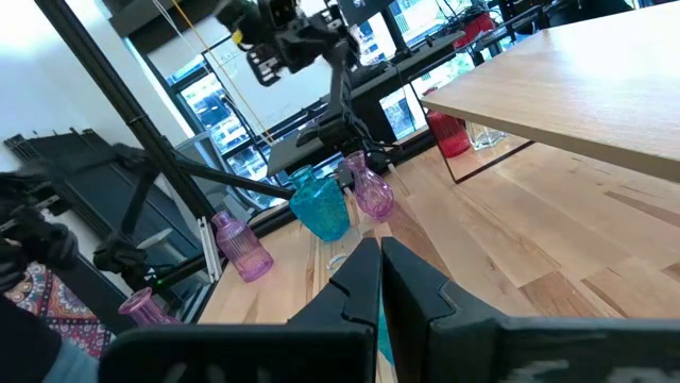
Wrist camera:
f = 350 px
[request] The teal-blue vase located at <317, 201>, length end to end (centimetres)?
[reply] 13cm
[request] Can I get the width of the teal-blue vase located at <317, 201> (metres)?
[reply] 0.08m
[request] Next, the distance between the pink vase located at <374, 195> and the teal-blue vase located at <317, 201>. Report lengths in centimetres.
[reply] 9cm
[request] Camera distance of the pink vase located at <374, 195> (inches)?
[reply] 22in
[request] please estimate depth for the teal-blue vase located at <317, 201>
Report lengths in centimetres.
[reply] 56cm
